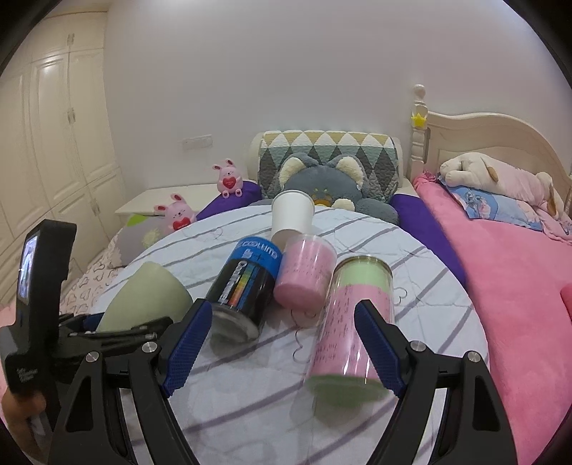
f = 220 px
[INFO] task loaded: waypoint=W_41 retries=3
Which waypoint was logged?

Waypoint W_41

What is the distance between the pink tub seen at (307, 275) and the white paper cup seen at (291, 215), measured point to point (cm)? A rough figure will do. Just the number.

12

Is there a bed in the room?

Yes, there is a bed in the room.

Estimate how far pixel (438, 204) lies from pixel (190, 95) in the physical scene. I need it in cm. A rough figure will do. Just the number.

142

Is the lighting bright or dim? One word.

Bright

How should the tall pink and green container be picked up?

Grip its sides gently, keeping it upright.

